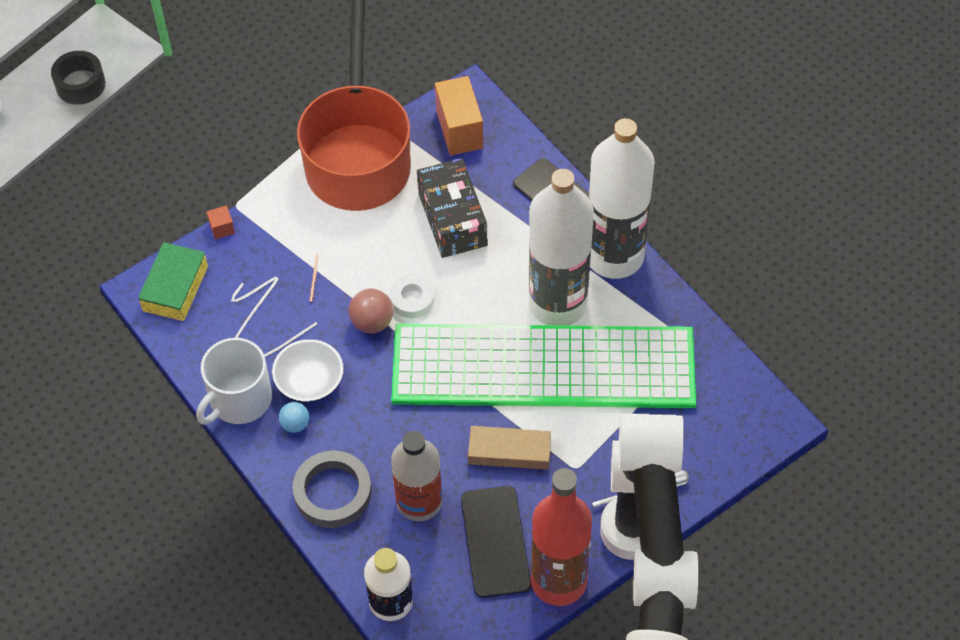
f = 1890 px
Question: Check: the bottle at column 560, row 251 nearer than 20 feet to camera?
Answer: yep

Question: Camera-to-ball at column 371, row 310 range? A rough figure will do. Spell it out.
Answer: nine feet

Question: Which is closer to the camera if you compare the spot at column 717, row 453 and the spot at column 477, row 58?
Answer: the spot at column 717, row 453

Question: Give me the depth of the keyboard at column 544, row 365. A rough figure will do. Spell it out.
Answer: nine feet

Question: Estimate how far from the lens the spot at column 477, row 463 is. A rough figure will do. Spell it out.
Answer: nine feet

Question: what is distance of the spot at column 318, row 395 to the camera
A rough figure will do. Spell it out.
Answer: nine feet

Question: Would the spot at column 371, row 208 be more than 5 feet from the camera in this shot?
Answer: yep

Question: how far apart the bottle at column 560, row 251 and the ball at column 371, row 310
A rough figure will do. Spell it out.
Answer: one foot

